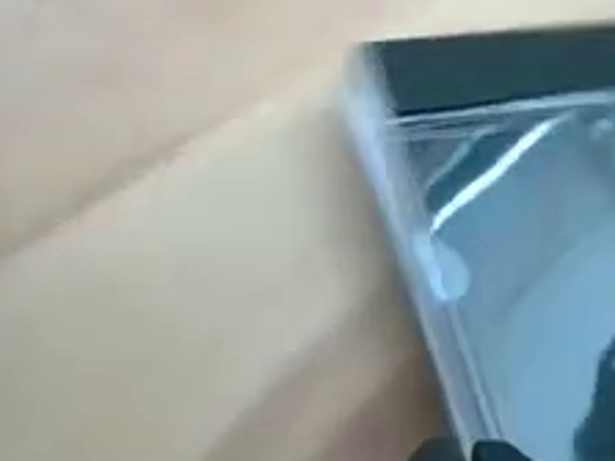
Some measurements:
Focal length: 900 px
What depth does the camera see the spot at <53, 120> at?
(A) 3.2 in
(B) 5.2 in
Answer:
(B) 5.2 in
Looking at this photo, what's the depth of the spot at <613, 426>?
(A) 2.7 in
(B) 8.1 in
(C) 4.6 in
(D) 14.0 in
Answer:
(C) 4.6 in
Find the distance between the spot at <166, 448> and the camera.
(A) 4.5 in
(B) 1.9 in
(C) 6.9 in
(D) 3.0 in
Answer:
(A) 4.5 in
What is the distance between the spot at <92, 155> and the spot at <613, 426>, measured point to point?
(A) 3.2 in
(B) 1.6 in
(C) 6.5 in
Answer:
(A) 3.2 in
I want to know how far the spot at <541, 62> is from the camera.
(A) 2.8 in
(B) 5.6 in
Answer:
(B) 5.6 in
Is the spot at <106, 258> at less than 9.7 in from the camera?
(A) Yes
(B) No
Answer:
(A) Yes
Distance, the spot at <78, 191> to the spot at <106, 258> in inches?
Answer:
0.4 in
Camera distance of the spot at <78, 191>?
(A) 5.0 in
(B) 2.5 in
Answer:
(A) 5.0 in
